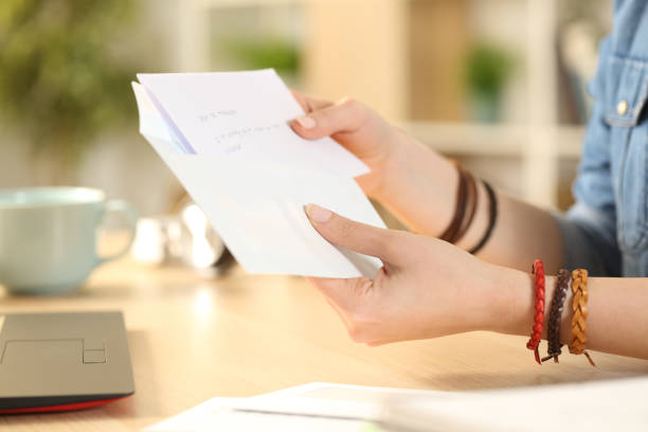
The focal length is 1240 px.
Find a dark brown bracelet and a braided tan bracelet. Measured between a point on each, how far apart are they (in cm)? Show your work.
Dark brown bracelet: pixel (556, 316), depth ≈ 80.9 cm
Braided tan bracelet: pixel (579, 313), depth ≈ 80.5 cm
Difference across the image ≈ 1.4 cm
Depth difference = 80.9 - 80.5 = 0.4 cm
Total distance = √(difference across the image² + depth difference²) = √(1.4² + 0.4²) = 1.5 cm
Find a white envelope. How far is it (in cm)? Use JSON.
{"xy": [264, 205], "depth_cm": 79.8}
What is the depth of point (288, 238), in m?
0.792
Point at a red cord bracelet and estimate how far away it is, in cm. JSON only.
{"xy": [538, 309], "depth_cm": 80.6}
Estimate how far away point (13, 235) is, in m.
1.066
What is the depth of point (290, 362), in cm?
85.3
